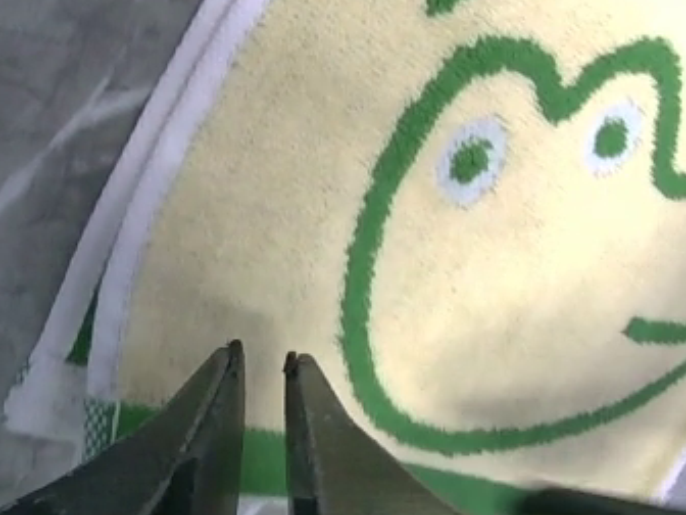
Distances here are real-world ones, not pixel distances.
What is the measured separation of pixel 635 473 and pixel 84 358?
0.702ft

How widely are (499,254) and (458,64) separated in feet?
0.172

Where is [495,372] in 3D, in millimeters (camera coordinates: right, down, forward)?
(41, 32, 221)

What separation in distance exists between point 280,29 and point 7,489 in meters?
0.107

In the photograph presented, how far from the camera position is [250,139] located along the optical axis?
0.503 ft

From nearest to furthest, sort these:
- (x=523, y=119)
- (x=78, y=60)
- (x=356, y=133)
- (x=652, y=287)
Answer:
1. (x=78, y=60)
2. (x=356, y=133)
3. (x=523, y=119)
4. (x=652, y=287)

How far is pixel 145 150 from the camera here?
0.145 meters

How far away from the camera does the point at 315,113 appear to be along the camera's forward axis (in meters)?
0.158

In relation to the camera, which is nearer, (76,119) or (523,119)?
(76,119)

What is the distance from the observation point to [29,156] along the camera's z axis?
0.134 metres

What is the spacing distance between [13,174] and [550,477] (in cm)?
19.6

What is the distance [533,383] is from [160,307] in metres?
0.120

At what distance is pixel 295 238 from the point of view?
0.549 feet

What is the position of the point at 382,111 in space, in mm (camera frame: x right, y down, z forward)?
(8, -30, 164)

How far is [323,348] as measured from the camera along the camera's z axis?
184 mm

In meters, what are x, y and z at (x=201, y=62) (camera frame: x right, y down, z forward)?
(-0.026, -0.035, 0.143)

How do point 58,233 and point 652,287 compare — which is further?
point 652,287

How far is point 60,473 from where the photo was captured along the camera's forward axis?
0.165 meters

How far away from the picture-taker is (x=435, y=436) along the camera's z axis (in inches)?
8.64

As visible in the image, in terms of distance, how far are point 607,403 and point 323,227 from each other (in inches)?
5.36

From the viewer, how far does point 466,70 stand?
0.170m

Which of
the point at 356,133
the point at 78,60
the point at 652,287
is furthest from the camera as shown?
the point at 652,287

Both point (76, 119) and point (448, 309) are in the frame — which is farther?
point (448, 309)
